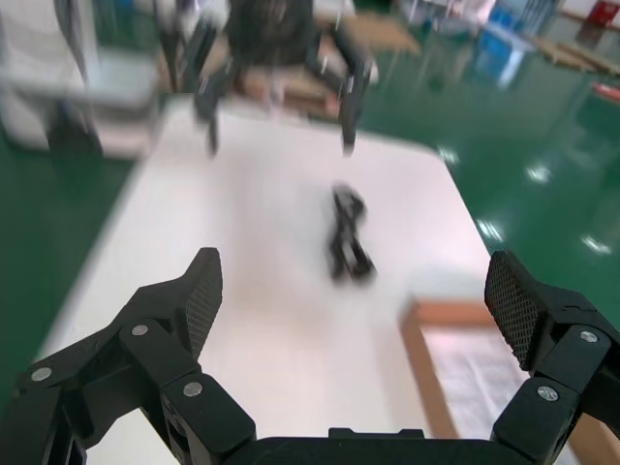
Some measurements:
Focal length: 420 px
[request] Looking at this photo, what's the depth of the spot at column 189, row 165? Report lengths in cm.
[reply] 73.7
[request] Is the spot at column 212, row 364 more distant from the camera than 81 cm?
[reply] no
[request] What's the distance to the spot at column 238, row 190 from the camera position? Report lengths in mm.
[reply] 705
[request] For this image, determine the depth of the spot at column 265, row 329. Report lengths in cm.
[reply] 51.1
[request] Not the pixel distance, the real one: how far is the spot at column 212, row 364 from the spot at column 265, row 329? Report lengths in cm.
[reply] 7.4
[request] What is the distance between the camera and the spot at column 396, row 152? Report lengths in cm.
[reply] 87.0
